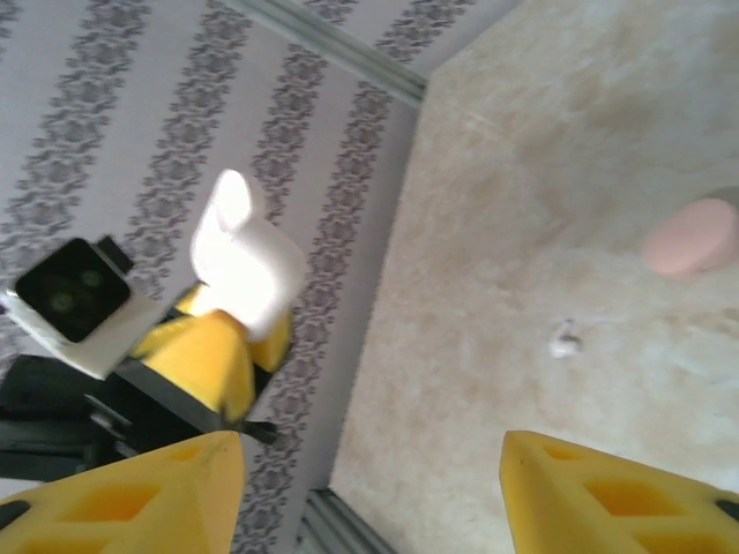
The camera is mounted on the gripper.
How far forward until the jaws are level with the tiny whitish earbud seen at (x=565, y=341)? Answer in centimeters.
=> around 25.2 cm
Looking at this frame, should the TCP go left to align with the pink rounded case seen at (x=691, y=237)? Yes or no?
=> no
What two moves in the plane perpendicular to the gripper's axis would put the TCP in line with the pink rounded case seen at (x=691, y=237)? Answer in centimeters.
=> 21.1 cm right and 3.0 cm down
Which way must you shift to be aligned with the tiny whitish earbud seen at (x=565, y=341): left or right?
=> right
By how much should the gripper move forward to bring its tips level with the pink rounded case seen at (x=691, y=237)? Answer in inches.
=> around 8.2 in
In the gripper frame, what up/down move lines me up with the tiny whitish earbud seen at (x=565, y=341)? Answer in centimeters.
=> 13.8 cm down
